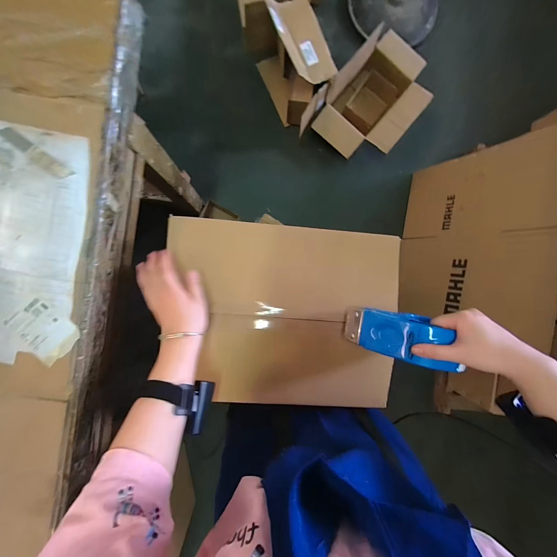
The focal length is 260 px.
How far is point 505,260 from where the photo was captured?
767 mm

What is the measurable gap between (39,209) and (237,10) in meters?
1.15

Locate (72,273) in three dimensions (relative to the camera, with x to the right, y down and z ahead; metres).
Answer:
(-0.280, -0.007, 0.349)

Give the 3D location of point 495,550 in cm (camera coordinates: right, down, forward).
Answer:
(15.8, 19.9, 18.7)

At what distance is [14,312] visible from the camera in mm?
341

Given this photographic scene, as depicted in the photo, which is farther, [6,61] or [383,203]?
[383,203]

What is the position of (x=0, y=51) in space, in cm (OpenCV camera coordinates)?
(-36.5, -29.8, 33.7)

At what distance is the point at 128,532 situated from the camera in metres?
0.22

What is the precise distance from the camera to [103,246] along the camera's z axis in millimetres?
370

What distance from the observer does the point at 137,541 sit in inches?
8.56

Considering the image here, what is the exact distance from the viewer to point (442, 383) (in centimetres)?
110.4

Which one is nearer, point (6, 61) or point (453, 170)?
point (6, 61)

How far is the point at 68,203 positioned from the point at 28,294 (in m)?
0.13

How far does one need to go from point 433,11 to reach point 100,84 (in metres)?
1.37

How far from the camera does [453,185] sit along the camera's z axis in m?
0.94

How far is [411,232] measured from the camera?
1082 mm

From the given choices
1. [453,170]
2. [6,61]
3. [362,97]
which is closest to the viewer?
[6,61]

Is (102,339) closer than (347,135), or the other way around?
(102,339)

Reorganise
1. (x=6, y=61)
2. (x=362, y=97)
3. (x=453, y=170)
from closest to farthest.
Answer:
(x=6, y=61) → (x=453, y=170) → (x=362, y=97)

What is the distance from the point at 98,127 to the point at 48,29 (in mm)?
141

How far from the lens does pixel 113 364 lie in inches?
19.44

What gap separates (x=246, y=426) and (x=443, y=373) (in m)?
0.99

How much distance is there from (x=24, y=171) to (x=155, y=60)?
1.06m
